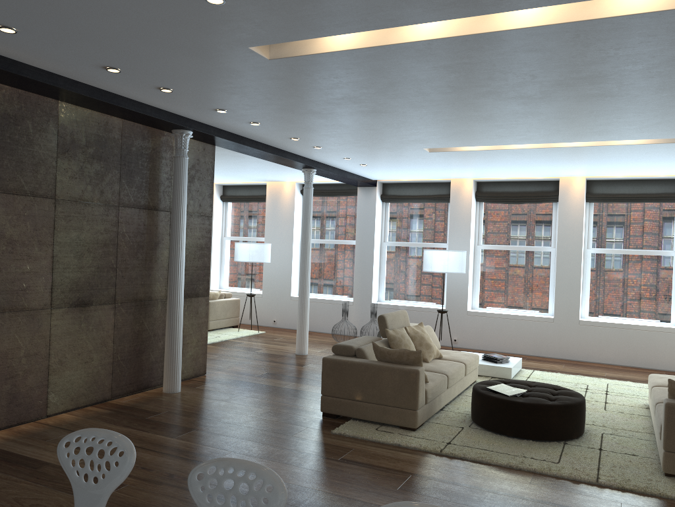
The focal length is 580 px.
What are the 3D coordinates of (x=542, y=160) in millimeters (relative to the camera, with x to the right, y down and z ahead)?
(2814, -1278, 8011)

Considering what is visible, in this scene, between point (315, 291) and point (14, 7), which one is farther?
point (315, 291)

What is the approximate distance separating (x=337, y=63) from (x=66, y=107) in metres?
2.77

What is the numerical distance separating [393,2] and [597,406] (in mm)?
5261

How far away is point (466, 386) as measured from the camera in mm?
7027

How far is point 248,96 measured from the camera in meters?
5.27

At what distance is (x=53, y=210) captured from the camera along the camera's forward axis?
534cm

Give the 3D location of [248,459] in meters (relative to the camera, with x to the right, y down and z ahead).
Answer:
(-0.69, 1.59, 4.53)

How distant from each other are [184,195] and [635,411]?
18.0 feet

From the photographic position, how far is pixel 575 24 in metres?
3.37

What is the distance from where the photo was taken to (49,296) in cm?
533

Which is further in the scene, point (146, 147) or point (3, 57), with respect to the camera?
point (146, 147)

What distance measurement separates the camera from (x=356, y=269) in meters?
11.3

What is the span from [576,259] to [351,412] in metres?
5.69

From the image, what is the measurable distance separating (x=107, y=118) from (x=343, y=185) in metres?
6.41

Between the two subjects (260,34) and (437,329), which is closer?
(260,34)

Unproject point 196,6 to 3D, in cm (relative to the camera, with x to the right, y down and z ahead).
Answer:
(-81, -141, 335)

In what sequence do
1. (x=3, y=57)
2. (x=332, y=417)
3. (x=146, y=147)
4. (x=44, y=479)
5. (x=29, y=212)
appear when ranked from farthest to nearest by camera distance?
1. (x=146, y=147)
2. (x=332, y=417)
3. (x=29, y=212)
4. (x=3, y=57)
5. (x=44, y=479)

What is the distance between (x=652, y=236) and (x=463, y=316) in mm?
3329

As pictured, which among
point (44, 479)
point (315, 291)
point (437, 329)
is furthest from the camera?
point (315, 291)

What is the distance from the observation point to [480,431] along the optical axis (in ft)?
17.8

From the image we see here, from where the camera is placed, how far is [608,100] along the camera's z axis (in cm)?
491

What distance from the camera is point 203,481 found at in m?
2.19
